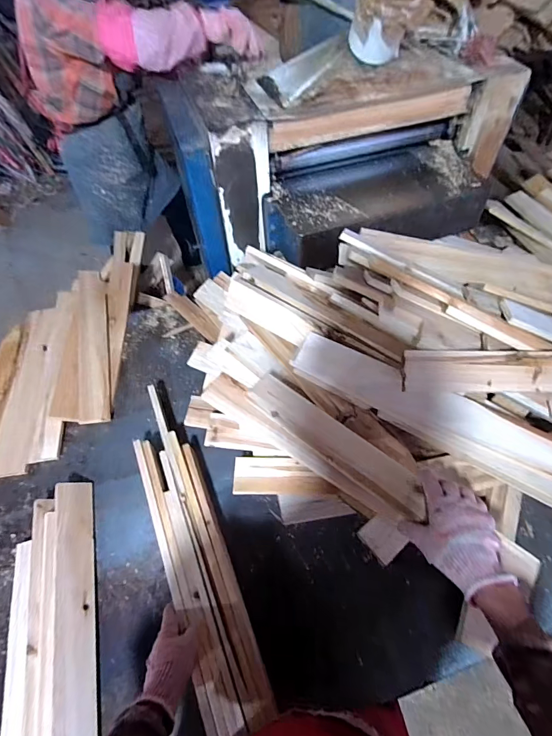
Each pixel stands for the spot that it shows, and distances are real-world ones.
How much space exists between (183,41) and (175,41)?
22mm

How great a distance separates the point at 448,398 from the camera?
0.639 meters

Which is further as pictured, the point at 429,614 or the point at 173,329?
the point at 173,329

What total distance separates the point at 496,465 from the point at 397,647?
35.5 cm

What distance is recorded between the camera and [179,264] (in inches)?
80.18

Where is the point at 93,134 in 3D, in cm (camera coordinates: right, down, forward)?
(-57.5, -73.7, 117.8)

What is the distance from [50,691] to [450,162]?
1382 mm

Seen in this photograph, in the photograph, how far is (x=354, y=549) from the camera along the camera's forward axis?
715 millimetres

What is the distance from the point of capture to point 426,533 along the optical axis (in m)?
0.520

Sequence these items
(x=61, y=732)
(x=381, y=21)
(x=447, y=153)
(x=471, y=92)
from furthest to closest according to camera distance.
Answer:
(x=447, y=153) → (x=471, y=92) → (x=381, y=21) → (x=61, y=732)

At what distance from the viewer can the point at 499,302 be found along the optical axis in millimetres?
740

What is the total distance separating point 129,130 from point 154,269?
0.447m

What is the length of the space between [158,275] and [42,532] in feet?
3.187

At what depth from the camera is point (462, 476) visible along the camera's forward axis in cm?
64.2

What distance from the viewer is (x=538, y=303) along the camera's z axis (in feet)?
2.551

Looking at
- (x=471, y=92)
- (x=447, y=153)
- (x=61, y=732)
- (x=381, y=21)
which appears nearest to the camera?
(x=61, y=732)

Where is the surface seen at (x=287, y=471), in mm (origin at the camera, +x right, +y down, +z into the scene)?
(23, 204, 727)

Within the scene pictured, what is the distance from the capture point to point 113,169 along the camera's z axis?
126.3 cm

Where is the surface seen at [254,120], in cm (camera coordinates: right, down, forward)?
(-4.5, -51.9, 77.7)

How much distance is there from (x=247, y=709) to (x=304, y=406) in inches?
18.01

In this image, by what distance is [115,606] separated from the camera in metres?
0.682

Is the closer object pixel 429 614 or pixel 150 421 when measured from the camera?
pixel 429 614

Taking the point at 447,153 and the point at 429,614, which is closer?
the point at 429,614
